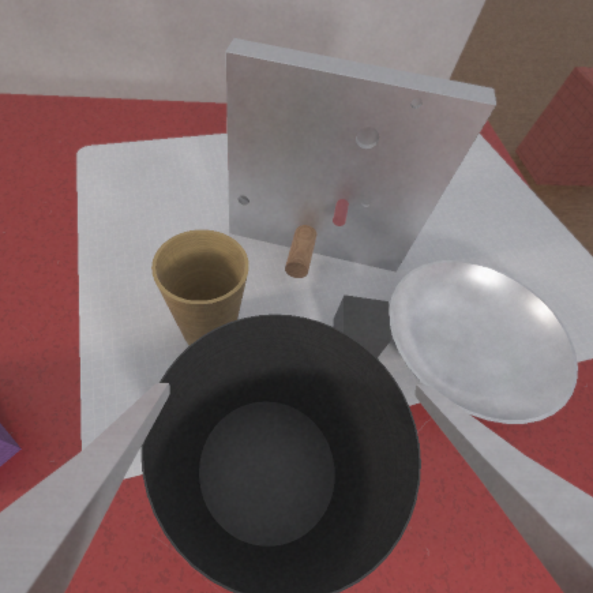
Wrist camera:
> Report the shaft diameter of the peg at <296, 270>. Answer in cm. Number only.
2.5
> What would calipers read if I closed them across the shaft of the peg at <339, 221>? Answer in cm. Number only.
1.3
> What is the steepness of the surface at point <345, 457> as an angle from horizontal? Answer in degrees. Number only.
76
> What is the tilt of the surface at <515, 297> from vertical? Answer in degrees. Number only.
40
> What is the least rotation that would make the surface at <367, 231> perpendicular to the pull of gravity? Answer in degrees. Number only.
90
